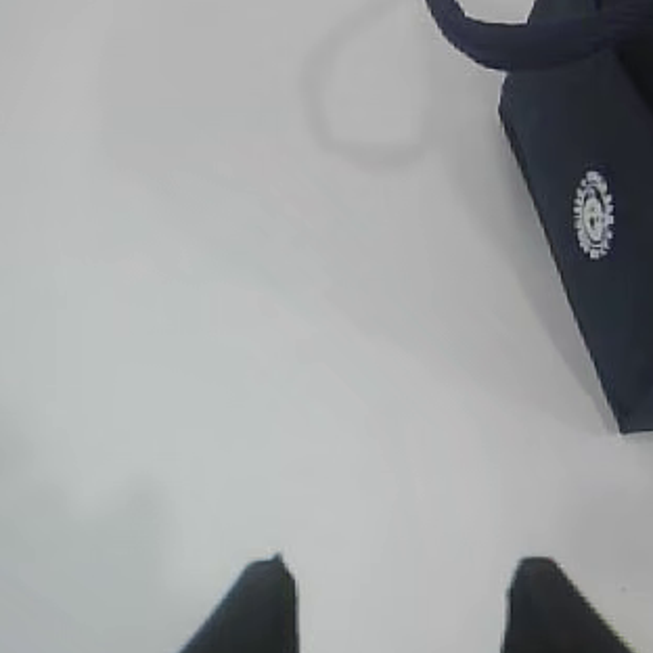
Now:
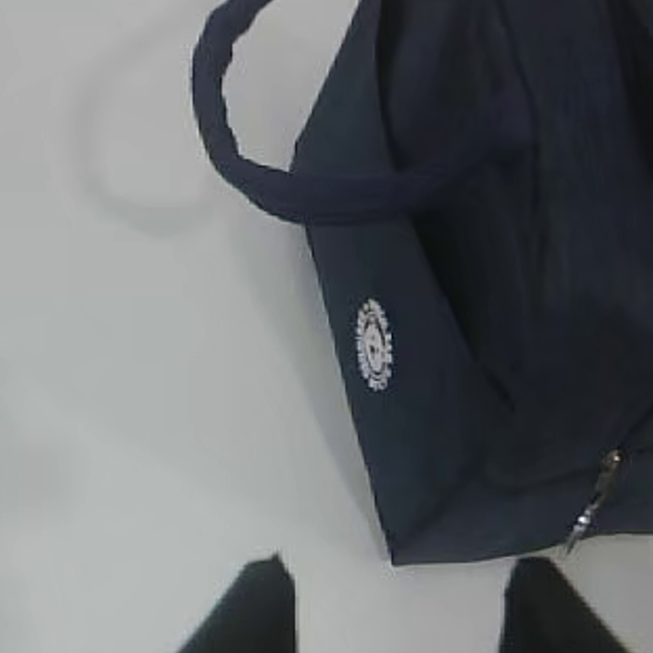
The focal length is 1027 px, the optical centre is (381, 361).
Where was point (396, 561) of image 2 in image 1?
[624, 430]
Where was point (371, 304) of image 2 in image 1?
[589, 176]
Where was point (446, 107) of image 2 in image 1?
out of view
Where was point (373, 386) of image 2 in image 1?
[595, 256]
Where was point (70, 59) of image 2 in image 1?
[300, 34]
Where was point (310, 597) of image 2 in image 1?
[539, 460]
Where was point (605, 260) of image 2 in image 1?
out of view
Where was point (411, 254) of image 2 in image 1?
[627, 102]
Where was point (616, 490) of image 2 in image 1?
out of view
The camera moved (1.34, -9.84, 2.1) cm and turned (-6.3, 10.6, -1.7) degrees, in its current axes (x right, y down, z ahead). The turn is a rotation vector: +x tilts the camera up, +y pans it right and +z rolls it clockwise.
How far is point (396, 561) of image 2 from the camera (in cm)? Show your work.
Same point in image 1: (624, 430)
Lens distortion: small
Corrected for the turn = (624, 430) rotated by (6.3, -10.6, 1.7) degrees = (429, 321)
Shift in y = 321 - 561 = -240 px
Pixels from centre = 321 - 361 = -40 px
Depth = (focal length * move down - pixels from centre * move ahead) / shift = (1027 * (-9.84) - (-40) * 2.1) / (-240) = (-10105.68 - (-84)) / (-240) = -10021.68 / (-240) = 41.8 cm
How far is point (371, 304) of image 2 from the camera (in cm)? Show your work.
Same point in image 1: (589, 176)
Lens distortion: small
Corrected for the turn = (589, 176) rotated by (6.3, -10.6, 1.7) degrees = (406, 65)
Shift in y = 65 - 304 = -239 px
Pixels from centre = 65 - 361 = -296 px
Depth = (focal length * move down - pixels from centre * move ahead) / shift = (1027 * (-9.84) - (-296) * 2.1) / (-239) = (-10105.68 - (-621.6)) / (-239) = -9484.08 / (-239) = 39.7 cm
